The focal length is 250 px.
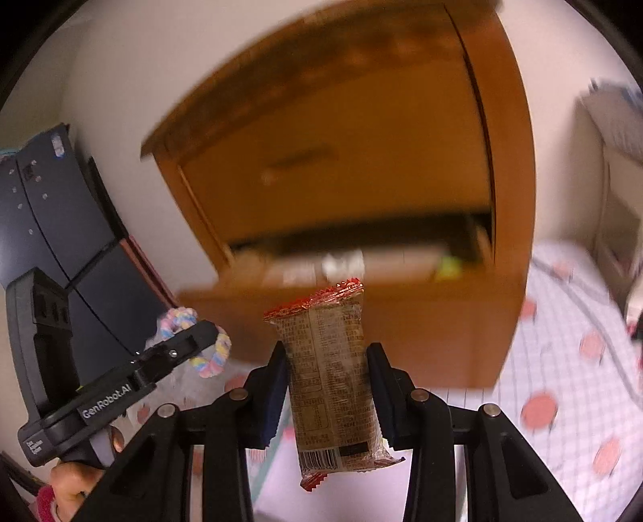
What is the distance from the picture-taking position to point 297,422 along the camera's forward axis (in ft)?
0.333

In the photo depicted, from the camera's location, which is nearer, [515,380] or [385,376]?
[385,376]

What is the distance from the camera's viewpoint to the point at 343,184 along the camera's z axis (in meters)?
0.249

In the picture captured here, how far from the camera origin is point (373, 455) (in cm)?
9.5

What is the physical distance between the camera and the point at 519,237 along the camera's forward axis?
203mm

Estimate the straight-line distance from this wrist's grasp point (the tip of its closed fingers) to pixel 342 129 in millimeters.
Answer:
201

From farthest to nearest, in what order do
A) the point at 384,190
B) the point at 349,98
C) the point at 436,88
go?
the point at 384,190
the point at 349,98
the point at 436,88

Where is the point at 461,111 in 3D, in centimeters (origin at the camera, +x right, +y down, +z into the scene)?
(12.0, -15.0, 15.5)

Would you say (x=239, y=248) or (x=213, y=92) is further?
(x=239, y=248)

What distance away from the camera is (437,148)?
0.620 ft

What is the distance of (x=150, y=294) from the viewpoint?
4.160 ft

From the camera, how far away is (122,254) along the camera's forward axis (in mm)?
1075

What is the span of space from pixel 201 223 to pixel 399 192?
0.964ft

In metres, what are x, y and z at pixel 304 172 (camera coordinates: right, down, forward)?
(-0.023, -0.120, 0.252)

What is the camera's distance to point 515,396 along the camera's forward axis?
0.267 m

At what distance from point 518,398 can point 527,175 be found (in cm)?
31.6

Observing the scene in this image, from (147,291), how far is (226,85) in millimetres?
1478

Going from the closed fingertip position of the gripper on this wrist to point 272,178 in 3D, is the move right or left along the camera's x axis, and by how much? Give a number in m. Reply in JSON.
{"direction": "left", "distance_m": 0.065}

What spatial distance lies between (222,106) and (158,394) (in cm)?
64.3

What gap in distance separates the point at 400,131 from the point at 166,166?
0.331 metres

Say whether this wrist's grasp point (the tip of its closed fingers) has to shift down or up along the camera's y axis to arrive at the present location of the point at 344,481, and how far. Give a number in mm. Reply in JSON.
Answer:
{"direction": "down", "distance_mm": 241}

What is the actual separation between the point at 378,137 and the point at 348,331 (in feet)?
0.616

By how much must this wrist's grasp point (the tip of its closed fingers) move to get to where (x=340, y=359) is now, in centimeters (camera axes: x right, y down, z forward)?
(0.6, -0.2, -2.3)

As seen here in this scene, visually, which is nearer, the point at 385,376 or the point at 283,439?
the point at 385,376

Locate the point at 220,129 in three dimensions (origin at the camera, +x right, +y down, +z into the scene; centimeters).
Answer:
(-12.7, -18.3, 23.8)

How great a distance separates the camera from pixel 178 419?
0.061m

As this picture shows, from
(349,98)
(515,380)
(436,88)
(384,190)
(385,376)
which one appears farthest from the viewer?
(515,380)
